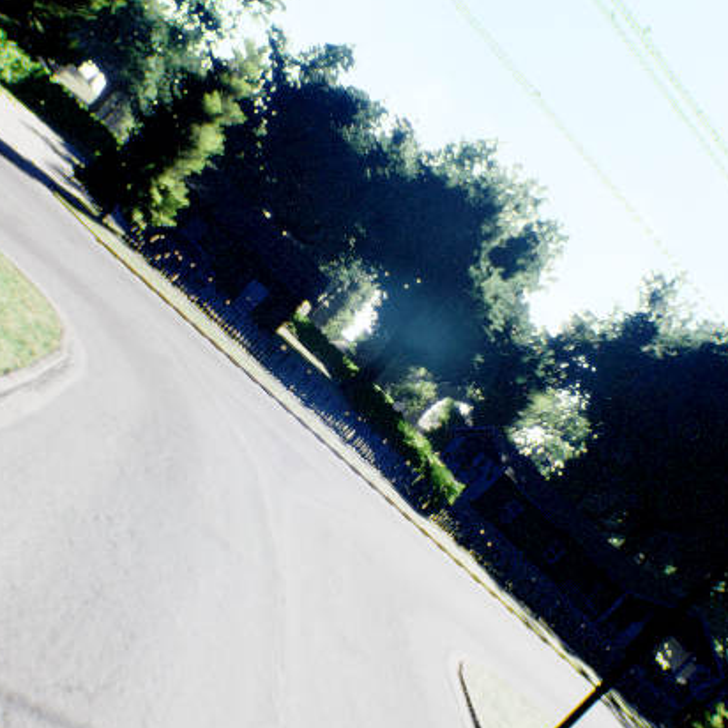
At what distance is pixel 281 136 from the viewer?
181 ft

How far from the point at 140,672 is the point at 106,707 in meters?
0.54

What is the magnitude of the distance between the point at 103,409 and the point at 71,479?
227 centimetres

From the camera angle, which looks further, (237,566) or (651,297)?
(651,297)

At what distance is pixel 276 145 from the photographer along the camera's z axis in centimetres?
5885

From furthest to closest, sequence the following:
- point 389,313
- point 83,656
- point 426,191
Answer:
point 389,313 > point 426,191 > point 83,656

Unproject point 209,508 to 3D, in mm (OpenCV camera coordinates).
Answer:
(-2295, 2134, 8265)

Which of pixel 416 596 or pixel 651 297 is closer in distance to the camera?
pixel 416 596

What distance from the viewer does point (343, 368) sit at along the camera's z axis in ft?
195

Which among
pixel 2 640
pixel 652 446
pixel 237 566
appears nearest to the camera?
pixel 2 640

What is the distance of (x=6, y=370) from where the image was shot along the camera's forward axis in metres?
6.71

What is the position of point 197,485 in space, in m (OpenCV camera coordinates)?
(-2.57, 1.86, 8.60)

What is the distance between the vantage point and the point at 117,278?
1616 cm

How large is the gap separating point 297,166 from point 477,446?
32.7 metres

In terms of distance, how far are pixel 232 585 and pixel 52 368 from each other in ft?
13.2

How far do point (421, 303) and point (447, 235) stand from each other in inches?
225

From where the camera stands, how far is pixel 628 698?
29.7 metres

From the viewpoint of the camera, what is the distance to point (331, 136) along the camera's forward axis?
52.9 m

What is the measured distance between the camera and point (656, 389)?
188 ft

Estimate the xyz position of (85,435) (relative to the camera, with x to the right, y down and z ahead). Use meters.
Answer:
(-3.58, 0.92, 7.18)

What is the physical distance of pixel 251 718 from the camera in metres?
5.18

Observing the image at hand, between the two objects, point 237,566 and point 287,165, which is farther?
point 287,165

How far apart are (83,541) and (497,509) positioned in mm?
38738
